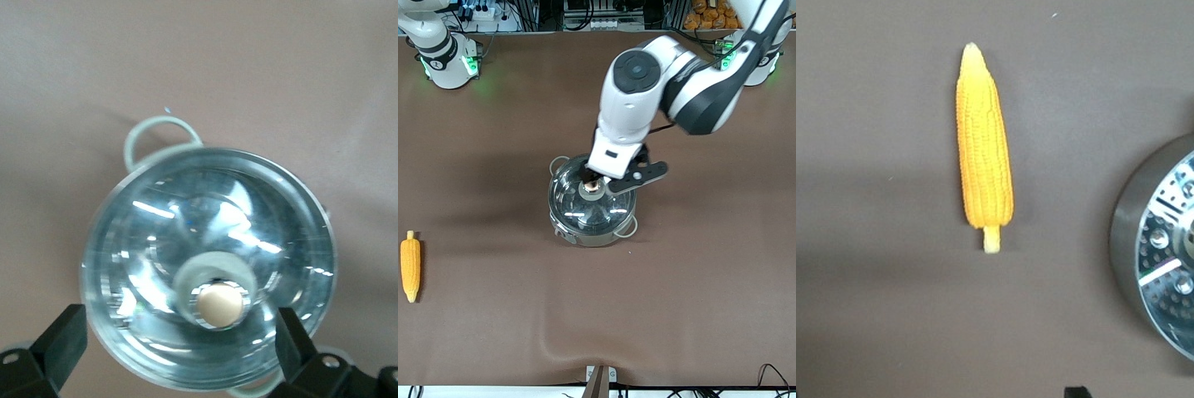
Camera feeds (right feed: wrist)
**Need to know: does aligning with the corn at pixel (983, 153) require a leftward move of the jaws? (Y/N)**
N

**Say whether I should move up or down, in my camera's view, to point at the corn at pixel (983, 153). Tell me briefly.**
Up from the camera's view.

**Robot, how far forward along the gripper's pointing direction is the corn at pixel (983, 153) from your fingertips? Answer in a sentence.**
The corn at pixel (983, 153) is 28.5 cm ahead.

